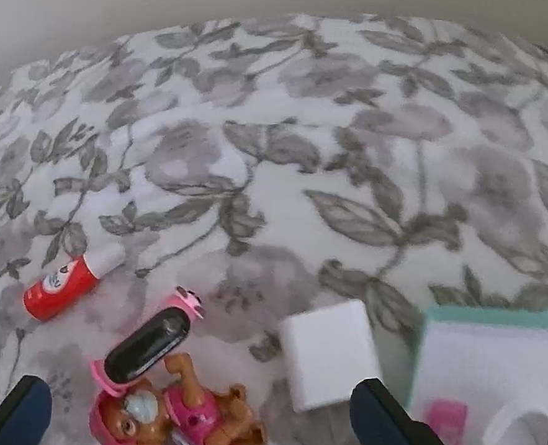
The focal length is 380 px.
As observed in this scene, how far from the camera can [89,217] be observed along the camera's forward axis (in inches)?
10.07

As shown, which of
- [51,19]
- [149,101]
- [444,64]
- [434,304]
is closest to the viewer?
[434,304]

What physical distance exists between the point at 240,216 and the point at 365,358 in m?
0.117

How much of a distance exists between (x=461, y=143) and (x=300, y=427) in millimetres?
198

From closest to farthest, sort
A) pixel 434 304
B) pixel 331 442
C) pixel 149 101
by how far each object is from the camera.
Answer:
pixel 331 442, pixel 434 304, pixel 149 101

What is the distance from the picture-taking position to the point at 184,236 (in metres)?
0.234

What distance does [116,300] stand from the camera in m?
0.218

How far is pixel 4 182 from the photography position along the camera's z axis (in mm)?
307

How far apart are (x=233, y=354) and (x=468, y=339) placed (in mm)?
124

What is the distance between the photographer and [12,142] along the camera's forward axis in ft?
1.118

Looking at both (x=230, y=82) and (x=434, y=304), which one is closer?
(x=434, y=304)

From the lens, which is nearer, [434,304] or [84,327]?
[434,304]

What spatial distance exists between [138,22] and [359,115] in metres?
0.317

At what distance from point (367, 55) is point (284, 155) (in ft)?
0.443

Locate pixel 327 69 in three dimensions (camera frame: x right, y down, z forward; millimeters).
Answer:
(48, -125, 296)

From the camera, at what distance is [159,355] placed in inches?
6.12

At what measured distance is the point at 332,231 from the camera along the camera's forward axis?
219 millimetres

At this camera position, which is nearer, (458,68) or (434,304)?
(434,304)

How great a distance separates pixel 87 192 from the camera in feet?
0.871

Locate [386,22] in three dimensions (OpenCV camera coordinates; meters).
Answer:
(0.116, -0.193, 0.324)

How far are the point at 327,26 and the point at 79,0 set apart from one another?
311 mm

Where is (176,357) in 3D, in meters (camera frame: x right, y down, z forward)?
(-0.044, 0.062, 0.163)

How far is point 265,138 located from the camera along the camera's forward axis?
0.809 feet
